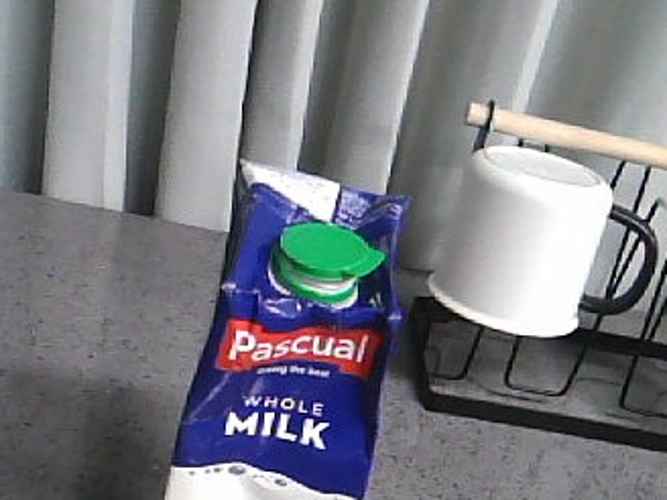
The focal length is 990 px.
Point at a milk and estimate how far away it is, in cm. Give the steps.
Position in the image: (277, 450)
Opposite edges: (184, 409), (372, 453)
Size in pixels = sqrt((372 - 184)^2 + (453 - 409)^2) = 193 px
Actual size: about 6.8 cm
Depth = focal length * actual size / size in pixels = 990 * 6.8 / 193 = 34.9 cm
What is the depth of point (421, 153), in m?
0.793
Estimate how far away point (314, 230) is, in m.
0.342
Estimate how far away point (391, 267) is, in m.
0.341
